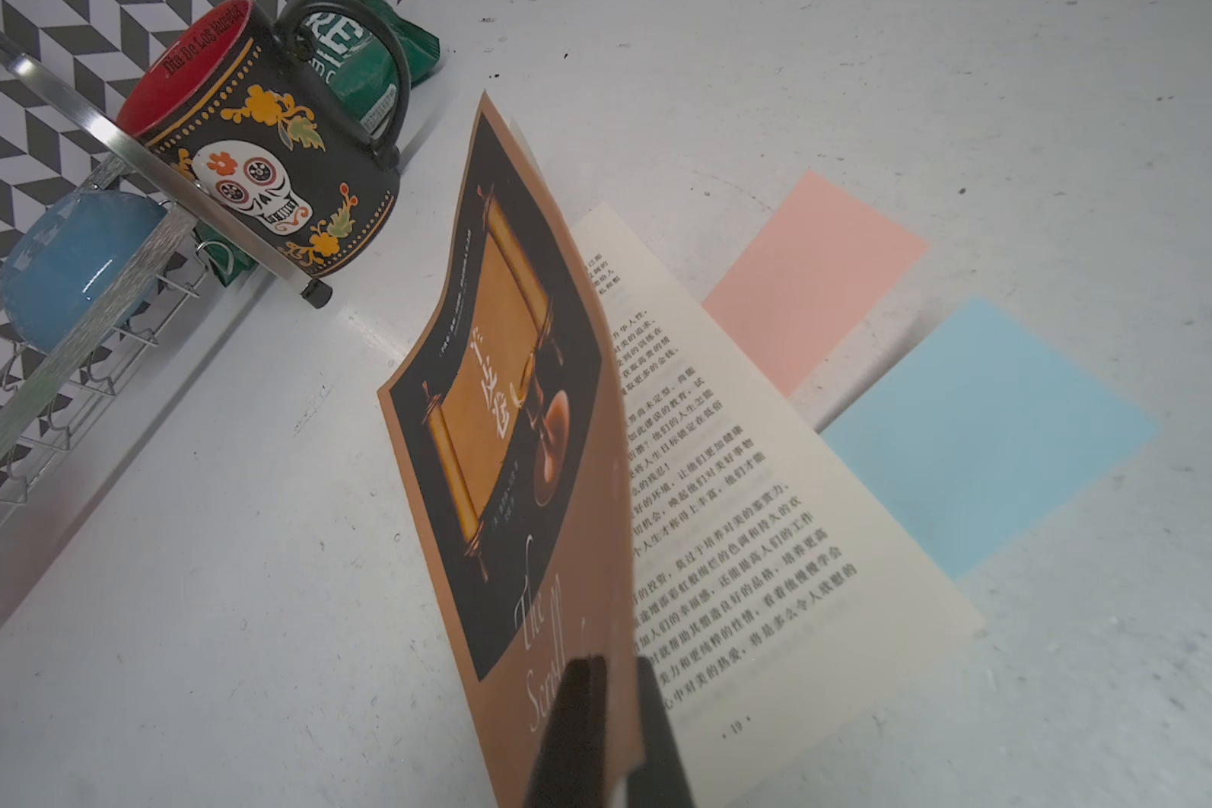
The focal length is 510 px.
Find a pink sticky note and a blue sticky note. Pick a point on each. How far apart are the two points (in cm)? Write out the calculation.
Pink sticky note: at (812, 273), depth ~ 19.5 cm
Blue sticky note: at (986, 432), depth ~ 15.2 cm
Offset across the image ~ 6.0 cm
Depth offset = 19.5 - 15.2 = 4.3 cm
Distance = sqrt(offset across the image**2 + depth offset**2) = sqrt(6.0**2 + 4.3**2) = 7.4 cm
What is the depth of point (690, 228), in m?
0.228
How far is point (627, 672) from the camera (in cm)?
8.1
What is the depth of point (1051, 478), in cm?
14.2
